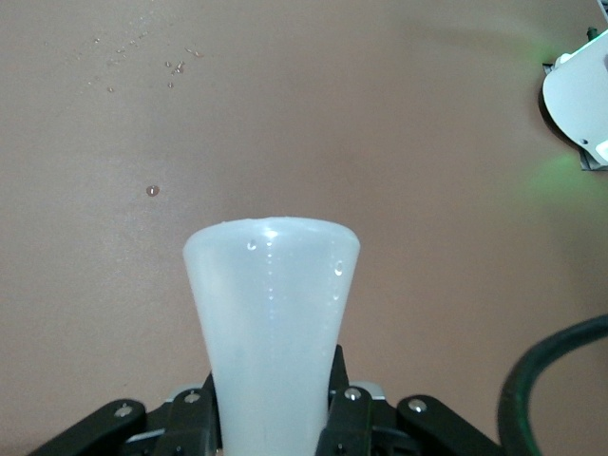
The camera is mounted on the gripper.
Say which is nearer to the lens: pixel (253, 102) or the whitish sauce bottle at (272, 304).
That's the whitish sauce bottle at (272, 304).
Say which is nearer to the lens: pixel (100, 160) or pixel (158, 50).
That's pixel (100, 160).
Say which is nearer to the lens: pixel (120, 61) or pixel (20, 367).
That's pixel (20, 367).
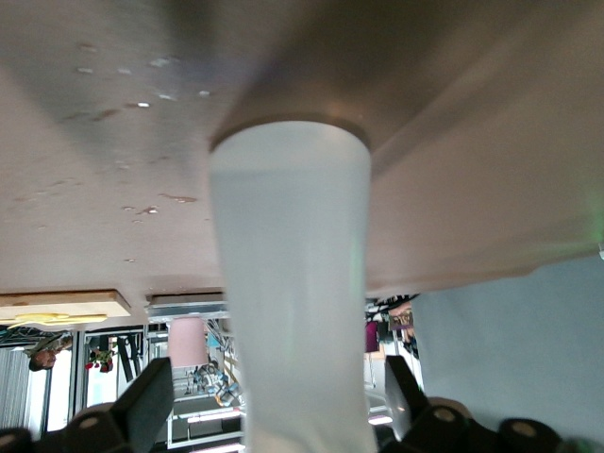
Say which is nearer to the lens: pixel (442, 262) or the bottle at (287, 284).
That's the bottle at (287, 284).
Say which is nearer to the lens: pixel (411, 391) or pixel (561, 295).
That's pixel (411, 391).
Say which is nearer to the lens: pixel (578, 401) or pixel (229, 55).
That's pixel (229, 55).
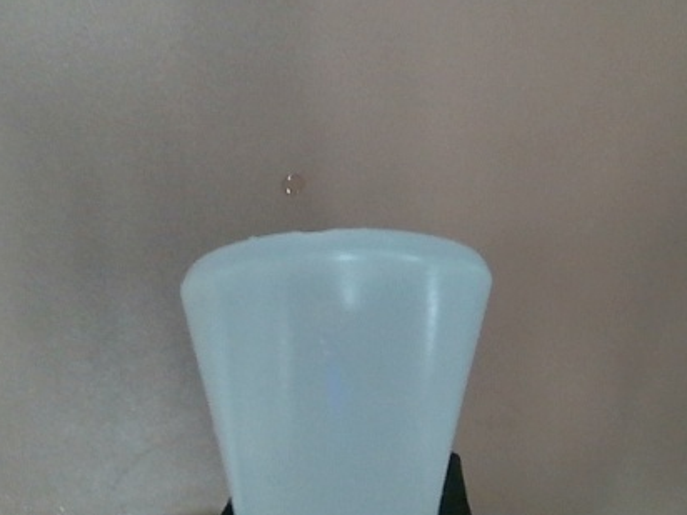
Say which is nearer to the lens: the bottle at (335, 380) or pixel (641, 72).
That's the bottle at (335, 380).
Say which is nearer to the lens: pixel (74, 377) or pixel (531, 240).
That's pixel (74, 377).
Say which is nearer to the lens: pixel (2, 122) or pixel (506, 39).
That's pixel (2, 122).
